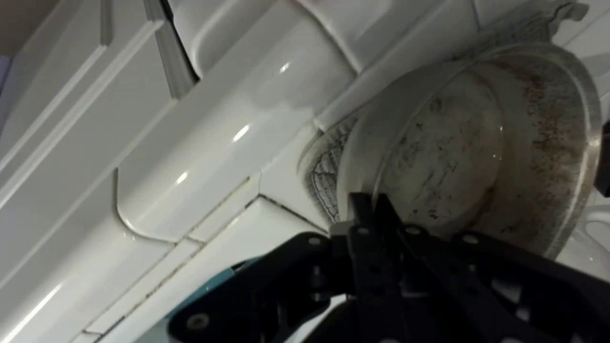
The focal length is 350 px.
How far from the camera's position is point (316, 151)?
0.713 feet

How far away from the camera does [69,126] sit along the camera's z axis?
32.2cm

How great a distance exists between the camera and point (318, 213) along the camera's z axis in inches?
9.81

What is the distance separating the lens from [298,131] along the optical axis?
205 mm

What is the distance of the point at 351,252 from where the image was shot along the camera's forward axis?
11.0cm

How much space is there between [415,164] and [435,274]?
13.4 centimetres

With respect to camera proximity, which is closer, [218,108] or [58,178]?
[218,108]

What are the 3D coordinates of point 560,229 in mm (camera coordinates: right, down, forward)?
(155, 34, 215)

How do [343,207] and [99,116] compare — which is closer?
[343,207]

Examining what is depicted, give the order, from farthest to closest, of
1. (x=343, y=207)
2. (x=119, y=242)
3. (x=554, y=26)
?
(x=554, y=26) > (x=119, y=242) > (x=343, y=207)

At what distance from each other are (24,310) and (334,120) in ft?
0.740

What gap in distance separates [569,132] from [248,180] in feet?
0.624

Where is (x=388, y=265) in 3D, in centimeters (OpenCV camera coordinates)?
(2.3, 2.6, 10.1)

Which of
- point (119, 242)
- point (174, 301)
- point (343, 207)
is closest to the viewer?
point (343, 207)

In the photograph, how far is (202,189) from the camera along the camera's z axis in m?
0.203

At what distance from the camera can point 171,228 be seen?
21.3 centimetres

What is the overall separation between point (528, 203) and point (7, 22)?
1135 mm

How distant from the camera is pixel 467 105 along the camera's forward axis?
0.709ft

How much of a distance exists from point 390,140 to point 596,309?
9.0 centimetres

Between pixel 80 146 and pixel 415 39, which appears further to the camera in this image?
pixel 80 146

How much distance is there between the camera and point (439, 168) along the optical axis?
22.7cm

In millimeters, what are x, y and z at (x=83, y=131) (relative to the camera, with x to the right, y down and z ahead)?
(-191, -36, 297)

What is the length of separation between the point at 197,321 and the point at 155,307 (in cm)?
20.5
